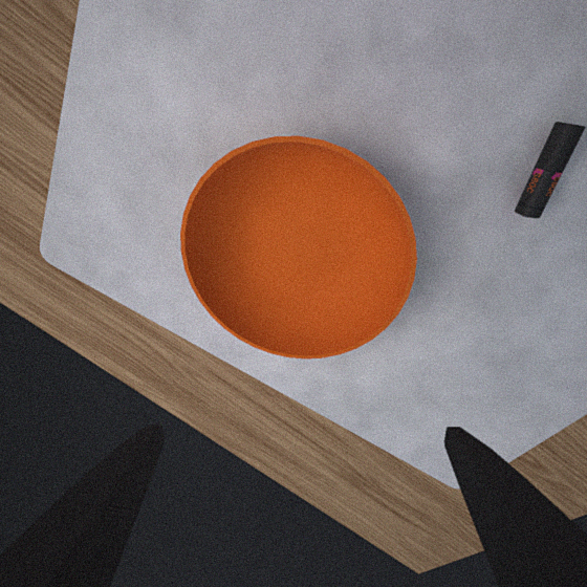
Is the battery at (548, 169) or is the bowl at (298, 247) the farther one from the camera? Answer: The bowl
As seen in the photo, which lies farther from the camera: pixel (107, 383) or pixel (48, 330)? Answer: Pixel (107, 383)
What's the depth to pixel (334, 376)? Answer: 313 mm
